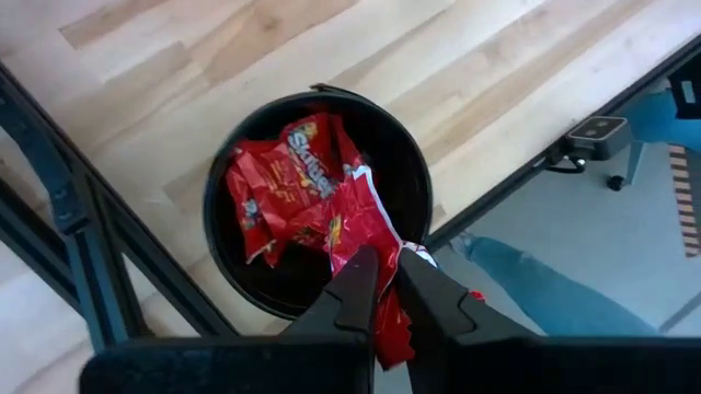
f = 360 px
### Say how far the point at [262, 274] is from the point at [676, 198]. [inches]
It comes to 88.1 in.

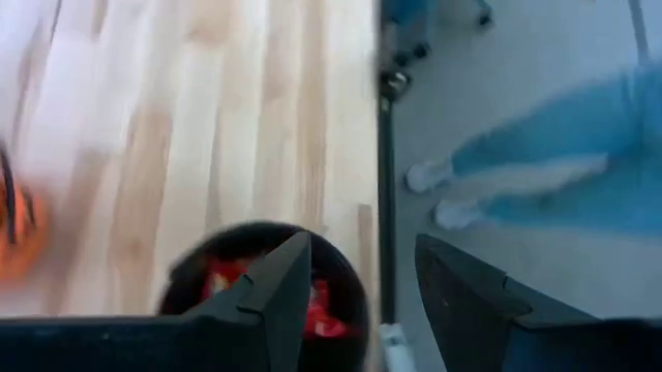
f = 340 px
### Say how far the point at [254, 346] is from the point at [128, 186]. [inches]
It comes to 13.8 in.

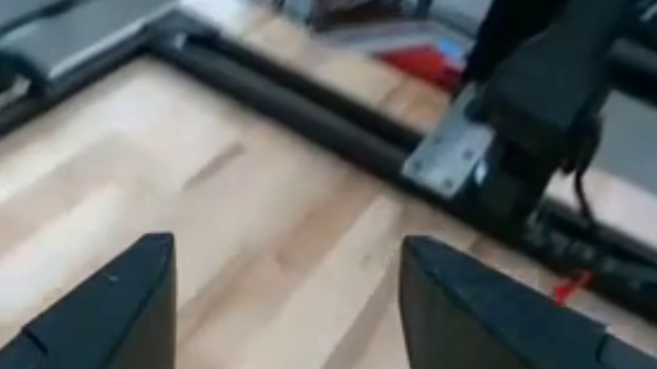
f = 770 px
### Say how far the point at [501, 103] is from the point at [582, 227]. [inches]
It comes to 6.0 in.

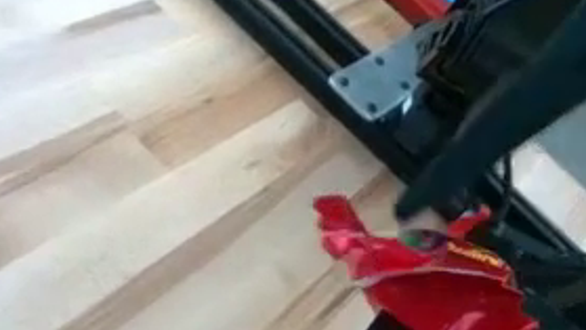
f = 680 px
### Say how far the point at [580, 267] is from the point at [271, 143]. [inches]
It comes to 9.6 in.

